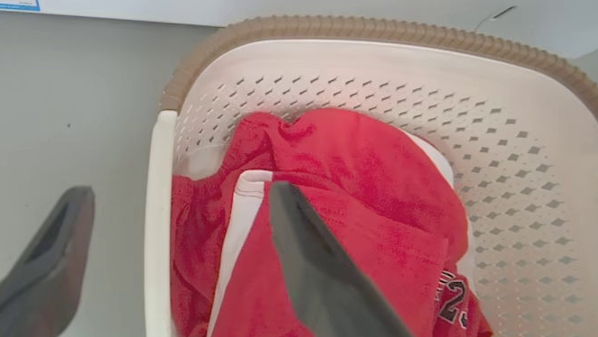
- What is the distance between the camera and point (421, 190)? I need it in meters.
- 0.335 meters, roughly.
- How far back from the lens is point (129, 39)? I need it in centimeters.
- 33.0 centimeters.
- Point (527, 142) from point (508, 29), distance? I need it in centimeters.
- 11.8 centimeters
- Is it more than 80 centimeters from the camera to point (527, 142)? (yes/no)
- no
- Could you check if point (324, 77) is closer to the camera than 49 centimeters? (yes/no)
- yes
